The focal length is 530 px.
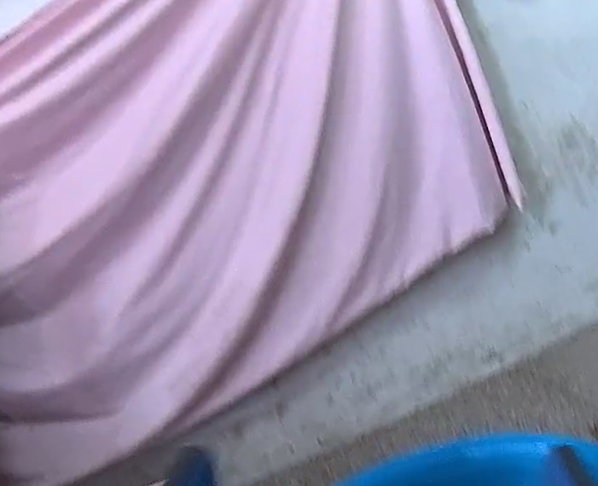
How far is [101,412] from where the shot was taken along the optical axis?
1033 mm

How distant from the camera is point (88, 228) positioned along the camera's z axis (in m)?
0.989

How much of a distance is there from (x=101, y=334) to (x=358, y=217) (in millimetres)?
577

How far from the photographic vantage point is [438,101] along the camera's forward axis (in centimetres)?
105.1

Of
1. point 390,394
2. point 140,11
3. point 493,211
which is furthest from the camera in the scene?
point 390,394

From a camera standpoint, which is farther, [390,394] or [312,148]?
[390,394]

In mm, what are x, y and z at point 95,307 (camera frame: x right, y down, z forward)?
(-420, 119, 1015)

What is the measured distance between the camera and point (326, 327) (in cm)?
107.4

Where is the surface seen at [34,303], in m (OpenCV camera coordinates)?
(-0.557, 0.107, 0.993)

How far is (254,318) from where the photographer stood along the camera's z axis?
104.4cm

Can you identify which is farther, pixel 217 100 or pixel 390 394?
pixel 390 394

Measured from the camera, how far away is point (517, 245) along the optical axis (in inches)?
46.85

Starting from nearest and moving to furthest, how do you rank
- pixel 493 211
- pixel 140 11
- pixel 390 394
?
pixel 140 11, pixel 493 211, pixel 390 394

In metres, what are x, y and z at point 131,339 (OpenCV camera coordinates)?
(-0.345, 0.187, 1.019)

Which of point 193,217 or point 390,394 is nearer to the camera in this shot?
point 193,217

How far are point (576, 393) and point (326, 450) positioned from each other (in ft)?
1.972

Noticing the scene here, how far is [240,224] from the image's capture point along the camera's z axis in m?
1.048

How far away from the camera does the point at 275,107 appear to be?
1.039 m

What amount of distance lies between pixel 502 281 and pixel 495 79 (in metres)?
0.491

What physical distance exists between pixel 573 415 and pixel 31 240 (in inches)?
46.46

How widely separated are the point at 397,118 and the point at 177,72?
45.3cm

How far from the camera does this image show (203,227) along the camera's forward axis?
3.410 feet

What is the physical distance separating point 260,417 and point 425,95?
0.794 metres
